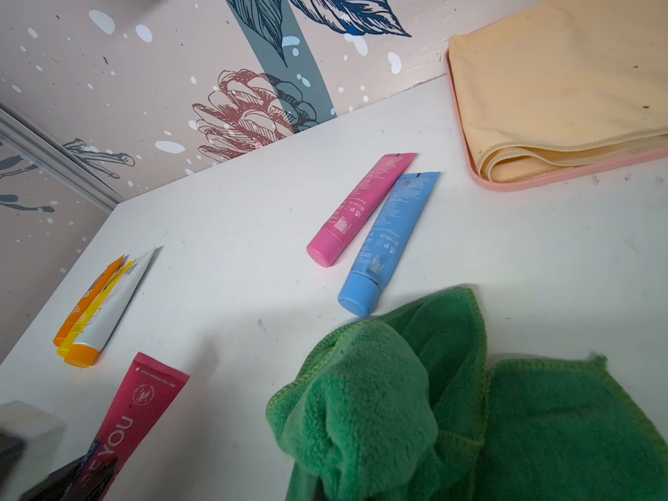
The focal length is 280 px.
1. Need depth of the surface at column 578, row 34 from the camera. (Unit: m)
0.275 metres
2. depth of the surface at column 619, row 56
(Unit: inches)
9.4 inches
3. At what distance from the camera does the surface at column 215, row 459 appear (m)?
0.223 metres
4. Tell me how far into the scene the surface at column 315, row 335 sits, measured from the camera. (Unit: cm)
24.1 centimetres
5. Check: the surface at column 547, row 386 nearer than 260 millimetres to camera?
yes
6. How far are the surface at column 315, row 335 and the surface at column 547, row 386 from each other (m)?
0.160 metres
